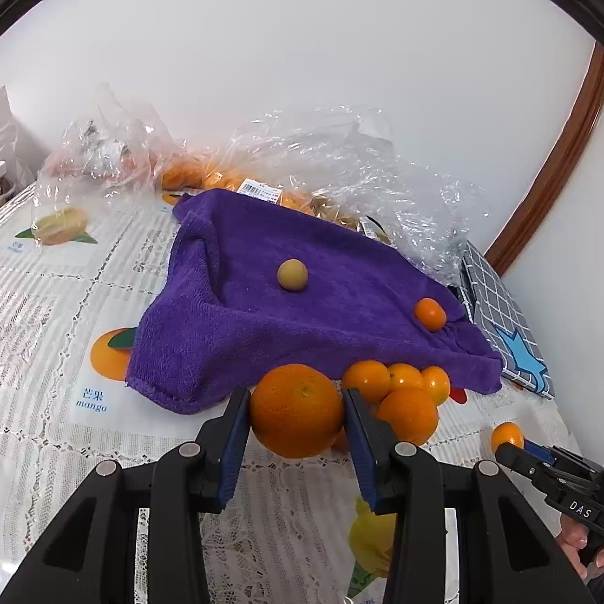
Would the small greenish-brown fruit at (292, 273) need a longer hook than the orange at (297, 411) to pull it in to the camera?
Yes
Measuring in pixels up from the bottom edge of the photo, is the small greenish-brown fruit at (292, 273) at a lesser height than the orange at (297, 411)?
No
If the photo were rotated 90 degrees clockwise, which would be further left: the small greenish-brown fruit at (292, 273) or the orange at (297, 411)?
The orange
